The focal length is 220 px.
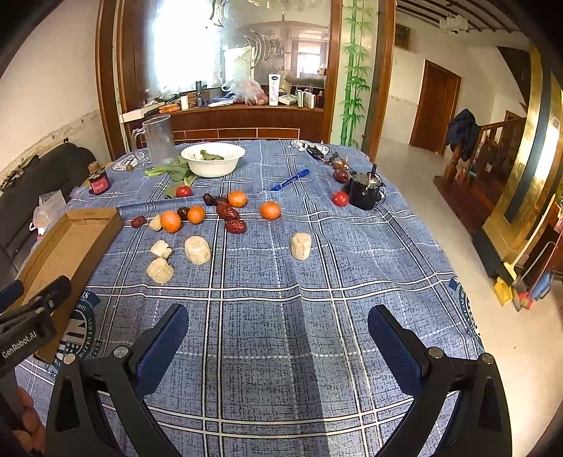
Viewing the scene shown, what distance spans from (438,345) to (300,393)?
0.570 feet

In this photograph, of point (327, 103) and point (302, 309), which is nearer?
point (302, 309)

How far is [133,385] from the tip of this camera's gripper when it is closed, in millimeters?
96

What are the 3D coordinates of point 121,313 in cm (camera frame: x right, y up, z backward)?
(-20.5, -9.2, -21.7)

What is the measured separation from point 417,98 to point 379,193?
456.7 cm

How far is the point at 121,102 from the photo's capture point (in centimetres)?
87.9

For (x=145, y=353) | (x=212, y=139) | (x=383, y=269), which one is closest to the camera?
(x=145, y=353)

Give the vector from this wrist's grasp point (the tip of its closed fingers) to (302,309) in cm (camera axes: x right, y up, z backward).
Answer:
(2.7, -4.1, -11.2)

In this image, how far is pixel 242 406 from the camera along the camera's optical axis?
0.16 m

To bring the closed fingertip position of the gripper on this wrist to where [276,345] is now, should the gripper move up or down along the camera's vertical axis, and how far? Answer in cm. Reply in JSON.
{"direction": "down", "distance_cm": 7.1}

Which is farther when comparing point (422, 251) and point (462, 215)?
point (462, 215)

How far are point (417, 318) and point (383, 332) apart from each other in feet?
0.60

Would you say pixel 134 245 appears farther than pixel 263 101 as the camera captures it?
No

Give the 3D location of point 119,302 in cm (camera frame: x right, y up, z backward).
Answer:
(-21.6, -8.2, -22.8)

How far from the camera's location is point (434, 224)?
1.69 meters

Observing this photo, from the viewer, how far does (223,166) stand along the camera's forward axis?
1.453ft

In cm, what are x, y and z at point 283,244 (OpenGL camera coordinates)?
(0.7, -0.3, -32.0)

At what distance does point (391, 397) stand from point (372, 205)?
13.31 inches

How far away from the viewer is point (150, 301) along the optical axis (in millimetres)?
236

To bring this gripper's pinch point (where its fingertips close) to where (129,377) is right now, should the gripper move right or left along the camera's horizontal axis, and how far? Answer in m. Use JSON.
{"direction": "left", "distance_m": 0.051}

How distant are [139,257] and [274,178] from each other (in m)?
0.33

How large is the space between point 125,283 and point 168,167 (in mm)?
349

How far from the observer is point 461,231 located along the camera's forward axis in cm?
162.3

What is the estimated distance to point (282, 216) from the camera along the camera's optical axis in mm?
369

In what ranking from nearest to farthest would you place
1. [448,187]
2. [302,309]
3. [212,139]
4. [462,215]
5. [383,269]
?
[302,309], [383,269], [212,139], [462,215], [448,187]

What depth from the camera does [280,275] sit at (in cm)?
28.1

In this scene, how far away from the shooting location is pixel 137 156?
473 mm
